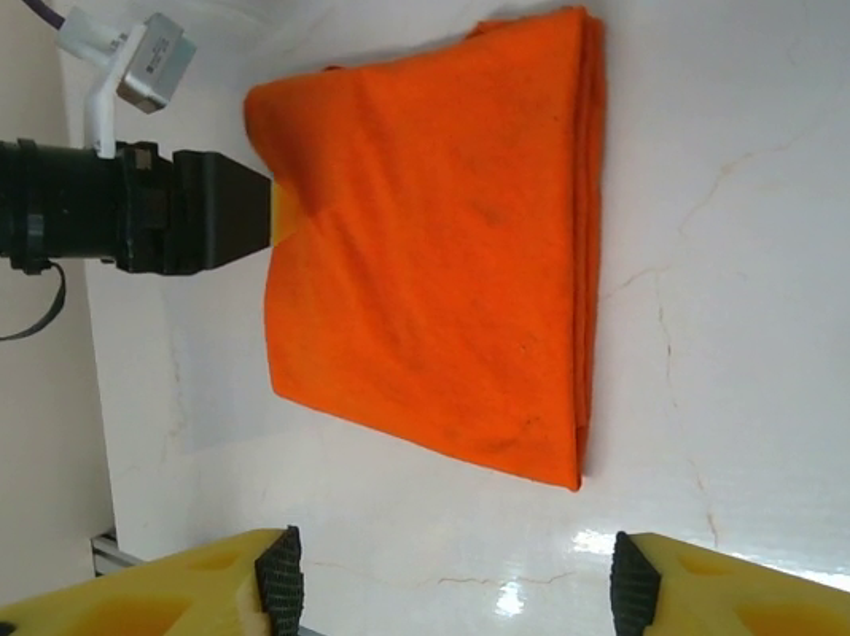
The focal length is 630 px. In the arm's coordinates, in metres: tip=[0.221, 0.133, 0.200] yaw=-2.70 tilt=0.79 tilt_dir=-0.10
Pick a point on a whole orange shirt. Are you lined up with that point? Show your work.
Whole orange shirt: pixel (438, 242)
Where the gripper would land if lowered straight down: (781, 391)
Gap right in the image ≈ -0.166 m
Gap up in the image ≈ 0.061 m
Image right, in the arm's axes = (cos(yaw), sin(yaw)) = (cos(-2.70), sin(-2.70)) = (-0.904, -0.427)
Image up, in the arm's axes = (-sin(yaw), cos(yaw)) = (0.427, -0.904)
Move = gap right × image right + gap up × image up = -0.166 × (-0.904, -0.427) + 0.061 × (0.427, -0.904) = (0.176, 0.016) m
Goal = tip + move = (0.221, 0.133) + (0.176, 0.016) = (0.397, 0.149) m
Distance to move = √(0.176² + 0.016²) = 0.177 m
Lined up (within 0.02 m)? 0.177 ≥ 0.02, so no
